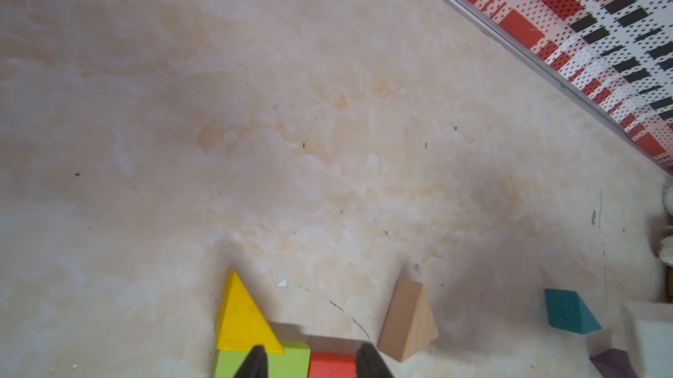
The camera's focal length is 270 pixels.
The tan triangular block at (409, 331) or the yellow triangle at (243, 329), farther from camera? The farther one is the tan triangular block.
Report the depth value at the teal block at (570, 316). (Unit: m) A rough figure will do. The camera is 0.29 metres from the teal block at (570, 316).
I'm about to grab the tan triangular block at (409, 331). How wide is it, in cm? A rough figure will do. It measures about 4 centimetres.
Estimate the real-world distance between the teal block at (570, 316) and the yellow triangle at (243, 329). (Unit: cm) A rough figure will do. I'd say 34 centimetres.
